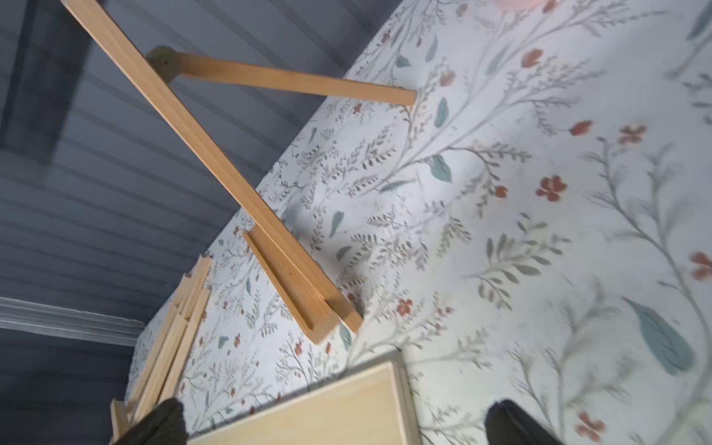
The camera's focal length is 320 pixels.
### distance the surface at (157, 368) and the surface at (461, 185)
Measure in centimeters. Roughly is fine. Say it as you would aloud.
Fifty-nine centimetres.

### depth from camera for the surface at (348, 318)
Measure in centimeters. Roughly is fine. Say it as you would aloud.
Twenty-seven centimetres.

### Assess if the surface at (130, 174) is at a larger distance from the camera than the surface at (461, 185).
Yes.

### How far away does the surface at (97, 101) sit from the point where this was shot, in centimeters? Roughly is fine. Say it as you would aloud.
Forty-three centimetres.

